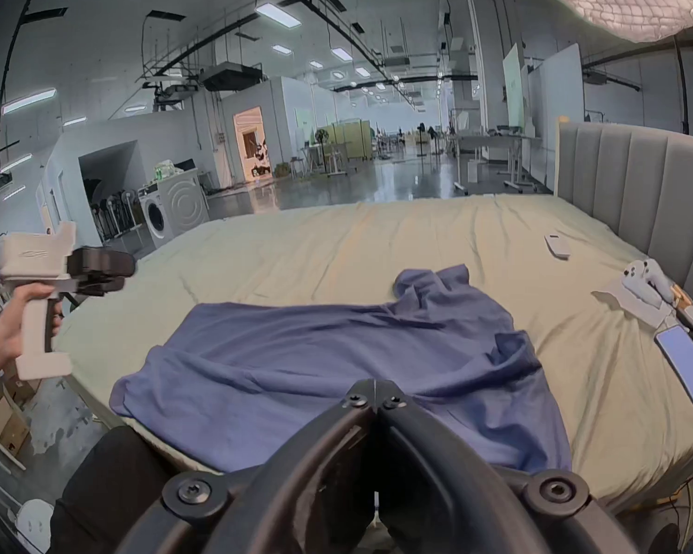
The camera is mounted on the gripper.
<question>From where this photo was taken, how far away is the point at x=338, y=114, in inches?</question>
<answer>Around 265.1 inches.</answer>
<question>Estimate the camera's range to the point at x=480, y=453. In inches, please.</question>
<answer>Around 7.9 inches.</answer>
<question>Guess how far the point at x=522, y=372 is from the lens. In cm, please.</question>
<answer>Around 24.0 centimetres.</answer>
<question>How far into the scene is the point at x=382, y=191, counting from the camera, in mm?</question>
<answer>Around 3693 millimetres.</answer>
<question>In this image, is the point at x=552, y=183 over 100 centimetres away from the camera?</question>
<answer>Yes.</answer>
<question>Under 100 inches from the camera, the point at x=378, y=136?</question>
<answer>No.</answer>
